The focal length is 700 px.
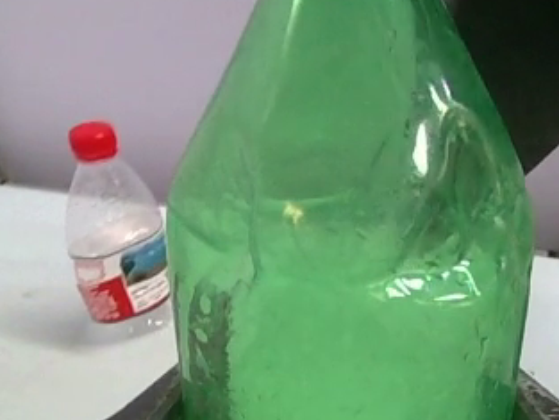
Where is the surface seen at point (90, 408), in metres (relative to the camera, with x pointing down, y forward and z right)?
(0.143, 0.508, -0.136)

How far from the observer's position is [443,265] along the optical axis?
0.313 ft

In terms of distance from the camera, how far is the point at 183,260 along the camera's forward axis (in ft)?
0.35

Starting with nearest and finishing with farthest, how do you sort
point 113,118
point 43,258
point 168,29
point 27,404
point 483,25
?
point 483,25 → point 27,404 → point 43,258 → point 168,29 → point 113,118

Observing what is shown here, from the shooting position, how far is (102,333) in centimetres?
58.0

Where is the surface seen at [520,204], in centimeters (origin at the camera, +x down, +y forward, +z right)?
(-0.1, 10.5, 3.7)

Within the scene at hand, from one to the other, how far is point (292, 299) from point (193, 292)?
0.057 feet

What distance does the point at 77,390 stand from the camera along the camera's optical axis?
1.725ft

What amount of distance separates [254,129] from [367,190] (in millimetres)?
18

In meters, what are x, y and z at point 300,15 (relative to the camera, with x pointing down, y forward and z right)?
(-0.026, 0.100, 0.003)

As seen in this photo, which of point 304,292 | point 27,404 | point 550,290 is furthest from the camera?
point 550,290

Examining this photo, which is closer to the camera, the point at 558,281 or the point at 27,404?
the point at 27,404

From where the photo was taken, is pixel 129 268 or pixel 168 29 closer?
pixel 129 268

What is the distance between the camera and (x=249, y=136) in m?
0.10

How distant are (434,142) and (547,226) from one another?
654 millimetres

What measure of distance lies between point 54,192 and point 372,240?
0.76 metres

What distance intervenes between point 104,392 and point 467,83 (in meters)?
0.47

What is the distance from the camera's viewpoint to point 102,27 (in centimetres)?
76.5

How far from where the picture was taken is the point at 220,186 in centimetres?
10.1

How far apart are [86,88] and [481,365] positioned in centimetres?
76.3

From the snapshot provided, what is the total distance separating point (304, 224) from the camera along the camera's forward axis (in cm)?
9.4

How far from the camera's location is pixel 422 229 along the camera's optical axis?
0.09 meters

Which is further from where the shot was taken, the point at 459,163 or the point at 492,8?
the point at 492,8
